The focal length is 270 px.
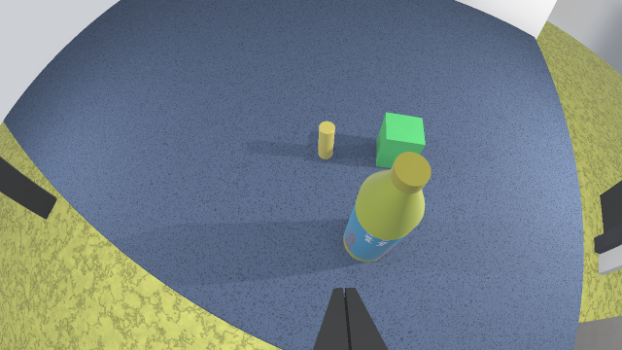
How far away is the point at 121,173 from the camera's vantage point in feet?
1.408

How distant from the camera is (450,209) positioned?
38.8cm

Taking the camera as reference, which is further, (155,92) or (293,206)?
(155,92)

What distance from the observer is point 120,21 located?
77.2 centimetres

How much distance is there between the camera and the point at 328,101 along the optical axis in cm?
49.6

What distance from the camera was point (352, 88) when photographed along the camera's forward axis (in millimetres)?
513

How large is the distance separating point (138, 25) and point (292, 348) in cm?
106.0

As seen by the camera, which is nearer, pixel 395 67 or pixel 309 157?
pixel 309 157

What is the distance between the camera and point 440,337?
296 mm

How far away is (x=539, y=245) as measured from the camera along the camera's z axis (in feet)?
1.136

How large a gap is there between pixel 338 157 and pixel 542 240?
41.5cm

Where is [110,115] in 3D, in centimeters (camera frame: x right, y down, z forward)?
(-48.2, -14.3, 50.7)

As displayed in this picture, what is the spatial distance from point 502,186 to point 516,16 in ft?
2.685

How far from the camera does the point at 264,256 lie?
0.361m

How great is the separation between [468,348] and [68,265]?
1.901 metres

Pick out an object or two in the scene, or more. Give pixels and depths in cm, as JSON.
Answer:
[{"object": "bottle", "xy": [387, 207], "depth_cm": 21.7}, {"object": "cylinder", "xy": [326, 139], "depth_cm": 38.6}, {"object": "block", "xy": [398, 138], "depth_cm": 36.1}]

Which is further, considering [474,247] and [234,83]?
[234,83]

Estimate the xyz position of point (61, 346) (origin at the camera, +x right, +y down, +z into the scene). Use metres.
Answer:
(-1.460, 1.005, 0.839)
